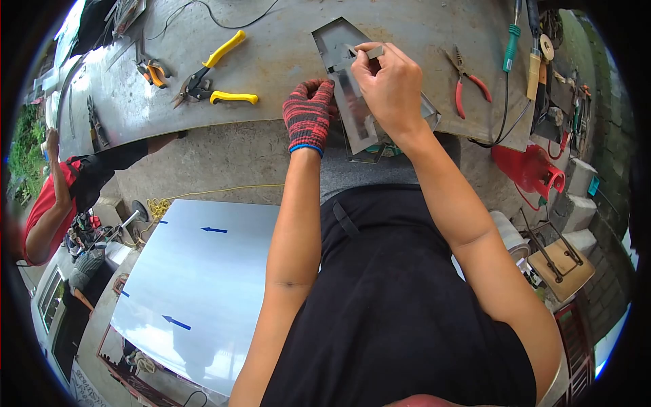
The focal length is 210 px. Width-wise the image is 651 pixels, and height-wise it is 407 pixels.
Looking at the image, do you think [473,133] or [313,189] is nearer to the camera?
[313,189]

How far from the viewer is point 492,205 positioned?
1.334 metres

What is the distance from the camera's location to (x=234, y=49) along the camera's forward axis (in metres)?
0.306

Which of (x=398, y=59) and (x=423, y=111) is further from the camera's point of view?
(x=423, y=111)

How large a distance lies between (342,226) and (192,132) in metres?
1.311

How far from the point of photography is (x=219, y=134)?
3.833ft

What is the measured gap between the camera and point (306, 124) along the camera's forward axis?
293 millimetres

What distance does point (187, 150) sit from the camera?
124.4 centimetres

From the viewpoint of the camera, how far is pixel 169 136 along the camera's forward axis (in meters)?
1.032

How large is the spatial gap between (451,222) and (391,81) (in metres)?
0.231

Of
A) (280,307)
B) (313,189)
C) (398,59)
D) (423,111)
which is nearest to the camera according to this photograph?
(398,59)

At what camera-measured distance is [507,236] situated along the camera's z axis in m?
1.198

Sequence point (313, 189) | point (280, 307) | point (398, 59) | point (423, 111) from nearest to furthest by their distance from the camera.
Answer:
point (398, 59) → point (280, 307) → point (313, 189) → point (423, 111)

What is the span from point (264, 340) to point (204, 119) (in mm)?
452

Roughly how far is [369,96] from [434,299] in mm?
260

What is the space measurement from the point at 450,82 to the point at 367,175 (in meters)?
0.296

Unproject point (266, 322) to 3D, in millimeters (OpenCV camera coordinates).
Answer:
(-86, 172, 253)

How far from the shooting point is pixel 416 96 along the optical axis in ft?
0.720

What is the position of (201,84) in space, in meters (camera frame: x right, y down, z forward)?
(-0.275, -0.258, 0.343)

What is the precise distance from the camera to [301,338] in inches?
8.18

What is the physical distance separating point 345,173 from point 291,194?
0.728 feet

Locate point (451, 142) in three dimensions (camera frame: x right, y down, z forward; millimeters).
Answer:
(332, -157, 467)

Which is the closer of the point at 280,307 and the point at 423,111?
the point at 280,307
